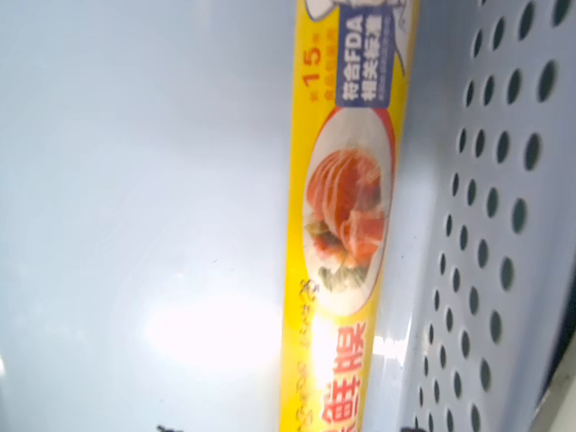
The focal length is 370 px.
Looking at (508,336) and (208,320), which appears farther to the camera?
(208,320)

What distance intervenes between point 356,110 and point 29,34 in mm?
140

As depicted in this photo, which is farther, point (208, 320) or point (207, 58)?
point (208, 320)

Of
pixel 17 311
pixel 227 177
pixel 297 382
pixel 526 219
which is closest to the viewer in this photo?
pixel 526 219

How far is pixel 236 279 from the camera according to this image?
16.9cm

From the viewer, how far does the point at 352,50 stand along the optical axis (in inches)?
4.25

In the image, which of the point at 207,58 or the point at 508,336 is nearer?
the point at 508,336

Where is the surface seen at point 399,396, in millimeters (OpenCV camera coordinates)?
(54, 82, 173)

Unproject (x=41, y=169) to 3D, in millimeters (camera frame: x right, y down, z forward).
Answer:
(-113, -19, 166)

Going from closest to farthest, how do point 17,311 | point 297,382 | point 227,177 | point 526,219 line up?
1. point 526,219
2. point 297,382
3. point 227,177
4. point 17,311

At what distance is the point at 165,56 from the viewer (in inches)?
5.98

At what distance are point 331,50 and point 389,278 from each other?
0.092 meters

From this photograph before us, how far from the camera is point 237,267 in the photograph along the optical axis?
0.551 feet

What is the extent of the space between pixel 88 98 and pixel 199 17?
0.058 meters

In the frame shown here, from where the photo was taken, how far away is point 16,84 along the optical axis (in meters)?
0.159

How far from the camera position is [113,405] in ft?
0.635

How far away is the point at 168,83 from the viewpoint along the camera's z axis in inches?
6.06

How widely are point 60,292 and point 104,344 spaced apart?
33 mm

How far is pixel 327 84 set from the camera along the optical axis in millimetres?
110

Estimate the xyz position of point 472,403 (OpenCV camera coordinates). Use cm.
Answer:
(5.8, 5.6, 11.3)

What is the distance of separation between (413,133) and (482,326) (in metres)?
0.072

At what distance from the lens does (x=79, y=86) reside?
0.516ft

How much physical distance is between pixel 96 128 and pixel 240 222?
0.073m
